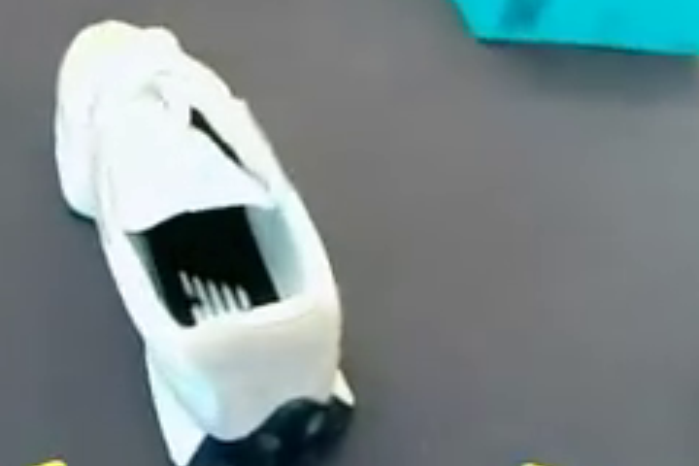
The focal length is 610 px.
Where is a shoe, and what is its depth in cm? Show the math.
Pixel: (211, 243)
Edges: (117, 281), (300, 206)
Apparent size = √((300 − 117)² + (281 − 206)²) = 198 px
True size ≈ 8.2 cm
Depth = focal length × true size ÷ apparent size = 610 × 8.2 ÷ 198 = 25.3 cm
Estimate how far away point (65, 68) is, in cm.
34.7
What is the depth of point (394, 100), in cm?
43.7
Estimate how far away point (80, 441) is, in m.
0.287
